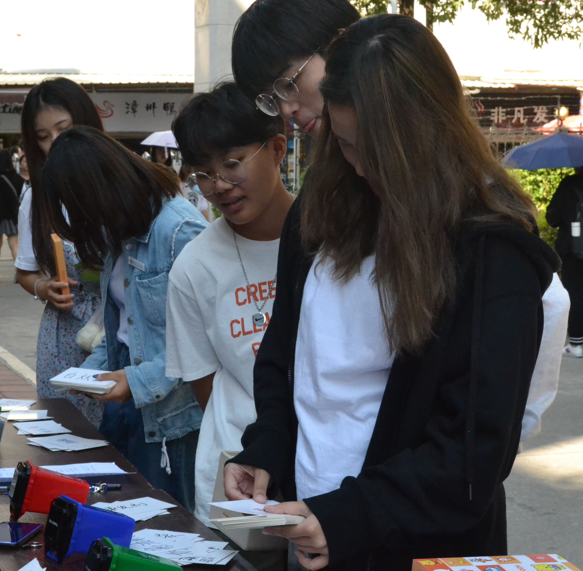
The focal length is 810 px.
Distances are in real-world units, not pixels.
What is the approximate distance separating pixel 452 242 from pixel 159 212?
1383 mm

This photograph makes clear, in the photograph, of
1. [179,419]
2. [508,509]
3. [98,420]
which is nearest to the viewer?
[179,419]

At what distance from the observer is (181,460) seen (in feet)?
8.05

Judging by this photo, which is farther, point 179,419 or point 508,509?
point 508,509

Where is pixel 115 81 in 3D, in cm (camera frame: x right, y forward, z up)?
(-337, 1555, 390)

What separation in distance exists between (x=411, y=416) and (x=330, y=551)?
0.25 m

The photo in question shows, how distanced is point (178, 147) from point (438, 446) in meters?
1.20

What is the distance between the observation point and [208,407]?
208cm

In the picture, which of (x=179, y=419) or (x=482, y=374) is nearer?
(x=482, y=374)

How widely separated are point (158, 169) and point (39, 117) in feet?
2.70

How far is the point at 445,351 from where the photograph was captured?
1316mm

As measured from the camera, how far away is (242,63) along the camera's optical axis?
6.48 feet

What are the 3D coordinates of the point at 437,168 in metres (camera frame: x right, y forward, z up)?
(0.24, 1.32, 0.19)

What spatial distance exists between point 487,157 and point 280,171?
0.99 metres

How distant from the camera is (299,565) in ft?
5.21

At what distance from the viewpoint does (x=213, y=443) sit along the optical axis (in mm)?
2023

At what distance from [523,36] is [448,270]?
976cm

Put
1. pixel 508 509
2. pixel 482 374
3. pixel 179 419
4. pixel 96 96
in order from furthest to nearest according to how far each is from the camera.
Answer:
pixel 96 96 > pixel 508 509 > pixel 179 419 > pixel 482 374

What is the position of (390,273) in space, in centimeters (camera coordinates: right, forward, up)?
(16, 134, 2)

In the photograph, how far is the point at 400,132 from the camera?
4.29 feet

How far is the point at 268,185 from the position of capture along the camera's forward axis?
83.0 inches

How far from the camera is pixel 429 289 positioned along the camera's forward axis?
130 centimetres

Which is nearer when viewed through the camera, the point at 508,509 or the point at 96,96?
the point at 508,509
